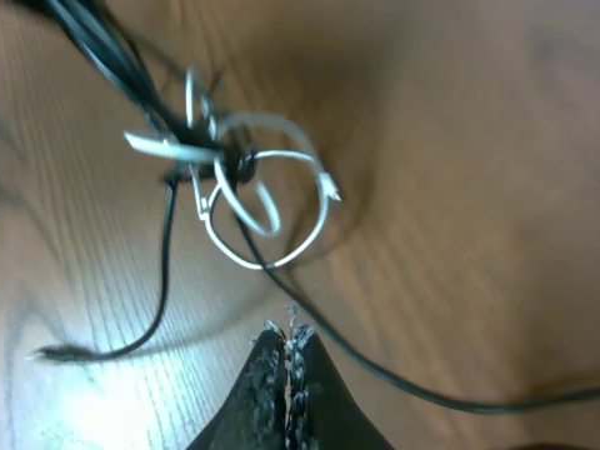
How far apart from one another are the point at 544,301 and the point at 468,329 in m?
0.05

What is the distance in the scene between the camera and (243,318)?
11.47 inches

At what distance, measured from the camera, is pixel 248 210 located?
31.9 cm

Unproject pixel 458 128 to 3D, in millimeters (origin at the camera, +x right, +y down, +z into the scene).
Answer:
(124, -76, 324)

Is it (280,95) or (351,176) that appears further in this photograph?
(280,95)

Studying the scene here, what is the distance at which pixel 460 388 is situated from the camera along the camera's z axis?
0.864 feet

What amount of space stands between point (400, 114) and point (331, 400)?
1.001 ft

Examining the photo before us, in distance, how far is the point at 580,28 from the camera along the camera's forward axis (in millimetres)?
344

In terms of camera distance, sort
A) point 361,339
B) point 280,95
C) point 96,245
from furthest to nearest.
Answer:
point 280,95
point 96,245
point 361,339

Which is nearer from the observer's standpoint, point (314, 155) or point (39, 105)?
point (314, 155)

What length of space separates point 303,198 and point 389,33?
0.17 metres

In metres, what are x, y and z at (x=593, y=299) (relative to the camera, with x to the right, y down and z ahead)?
(0.192, 0.049, 0.274)

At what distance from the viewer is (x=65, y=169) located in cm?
34.9

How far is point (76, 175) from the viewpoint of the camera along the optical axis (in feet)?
1.13

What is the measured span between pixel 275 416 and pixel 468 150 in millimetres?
302

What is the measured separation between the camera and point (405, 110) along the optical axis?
1.097ft

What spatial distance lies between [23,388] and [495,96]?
428 mm

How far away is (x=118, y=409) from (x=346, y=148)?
258mm

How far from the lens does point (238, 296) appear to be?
0.973 feet

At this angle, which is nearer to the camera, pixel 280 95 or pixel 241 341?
pixel 241 341

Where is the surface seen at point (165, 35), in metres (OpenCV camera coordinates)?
(-0.132, -0.186, 0.389)

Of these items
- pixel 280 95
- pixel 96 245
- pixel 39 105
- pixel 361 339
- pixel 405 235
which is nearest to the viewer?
pixel 361 339

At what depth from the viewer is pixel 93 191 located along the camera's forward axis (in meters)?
0.34
